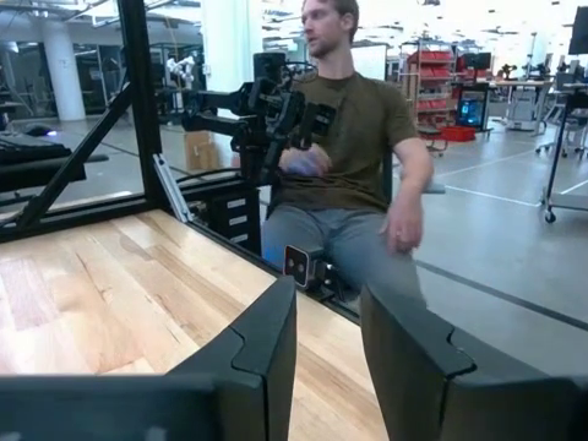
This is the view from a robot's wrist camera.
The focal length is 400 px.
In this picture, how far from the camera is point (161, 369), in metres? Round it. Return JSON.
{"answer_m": 0.35}
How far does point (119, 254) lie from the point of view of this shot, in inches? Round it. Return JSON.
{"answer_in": 23}
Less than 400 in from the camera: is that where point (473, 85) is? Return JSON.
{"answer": true}
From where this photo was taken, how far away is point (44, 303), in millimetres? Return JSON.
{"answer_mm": 465}
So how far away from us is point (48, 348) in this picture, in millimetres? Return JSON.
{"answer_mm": 384}
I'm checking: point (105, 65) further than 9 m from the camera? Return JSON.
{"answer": false}
